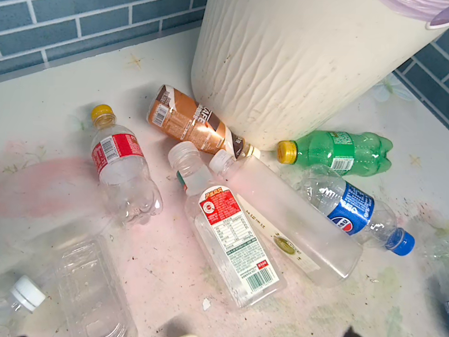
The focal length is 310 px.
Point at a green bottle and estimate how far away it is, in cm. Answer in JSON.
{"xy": [350, 153], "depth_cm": 43.2}
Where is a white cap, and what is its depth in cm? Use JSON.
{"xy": [27, 293], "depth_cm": 31.0}
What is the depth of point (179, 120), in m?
0.41
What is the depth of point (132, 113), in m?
0.48
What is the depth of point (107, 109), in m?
0.42
